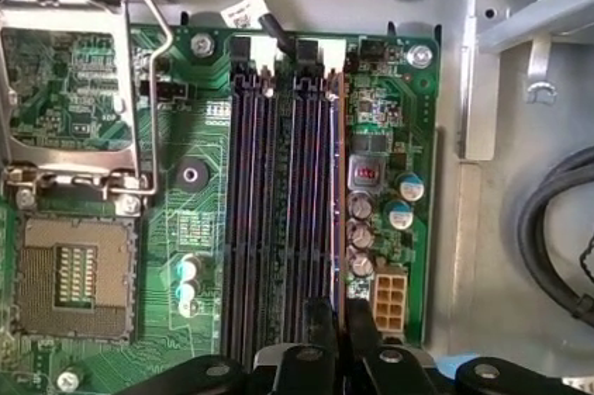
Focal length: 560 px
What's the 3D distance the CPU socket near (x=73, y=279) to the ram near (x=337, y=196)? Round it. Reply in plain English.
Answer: About 4 inches, straight-line.
